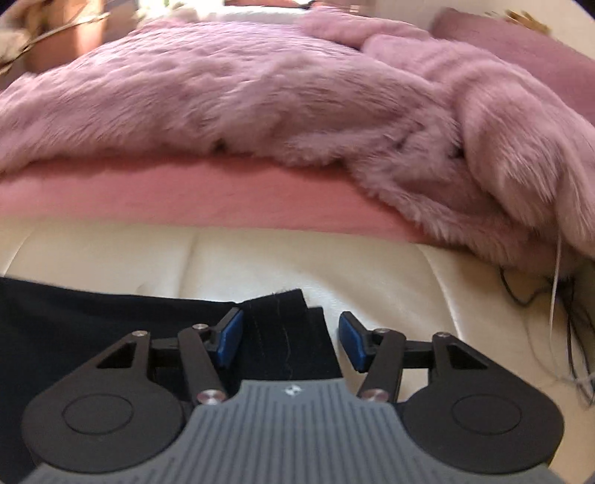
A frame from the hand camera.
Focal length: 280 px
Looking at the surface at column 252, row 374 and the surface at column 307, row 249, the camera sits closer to the surface at column 252, row 374.
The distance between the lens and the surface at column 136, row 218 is 21.1 centimetres.
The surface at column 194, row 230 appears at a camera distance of 21.2 centimetres.
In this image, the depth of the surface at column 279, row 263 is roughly 19.3 centimetres.
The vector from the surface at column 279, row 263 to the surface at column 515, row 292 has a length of 20.9 centimetres.
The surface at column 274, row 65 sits 22.2 centimetres from the camera.
